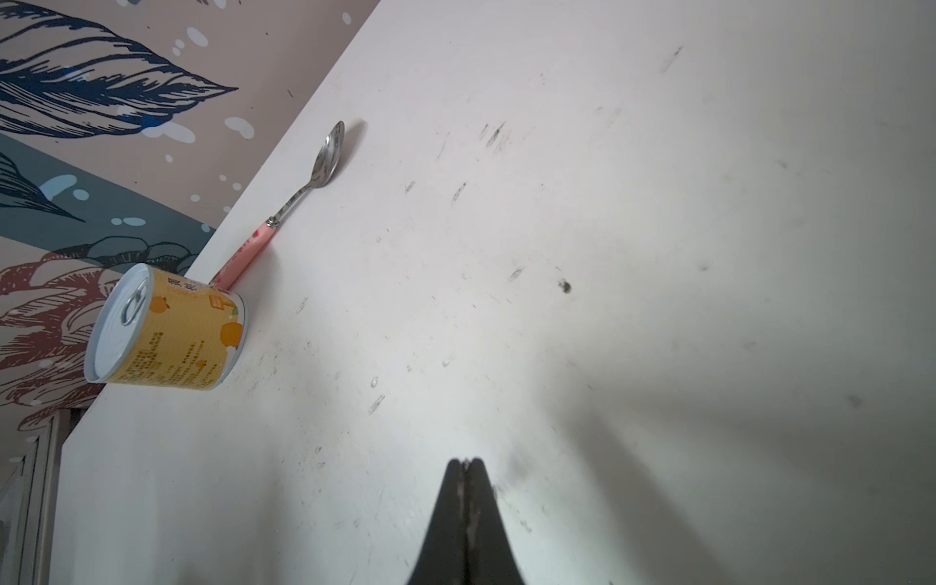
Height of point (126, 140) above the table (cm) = 8
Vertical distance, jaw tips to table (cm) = 4
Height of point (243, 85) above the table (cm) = 3
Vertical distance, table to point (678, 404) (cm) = 0
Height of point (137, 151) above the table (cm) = 7
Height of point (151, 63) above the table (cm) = 9
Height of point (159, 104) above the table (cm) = 7
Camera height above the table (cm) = 14
